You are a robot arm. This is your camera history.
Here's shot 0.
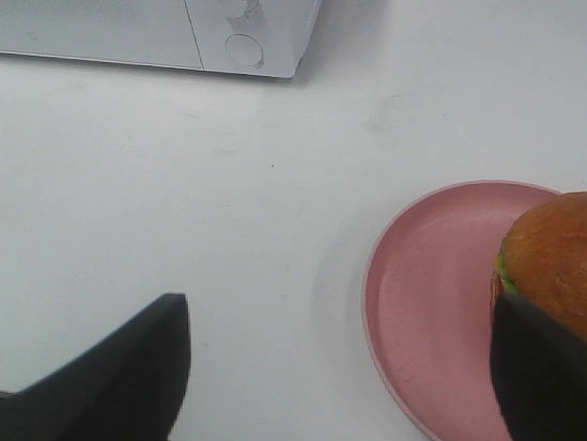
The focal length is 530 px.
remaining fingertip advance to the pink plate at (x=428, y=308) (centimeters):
20.4
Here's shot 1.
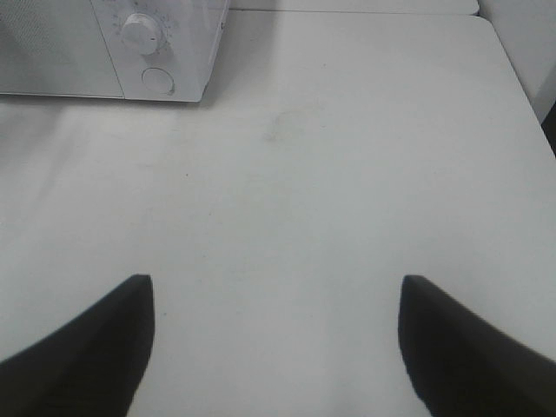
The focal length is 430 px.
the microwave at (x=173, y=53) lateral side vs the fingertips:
left
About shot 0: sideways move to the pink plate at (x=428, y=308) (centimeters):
right by 6.2
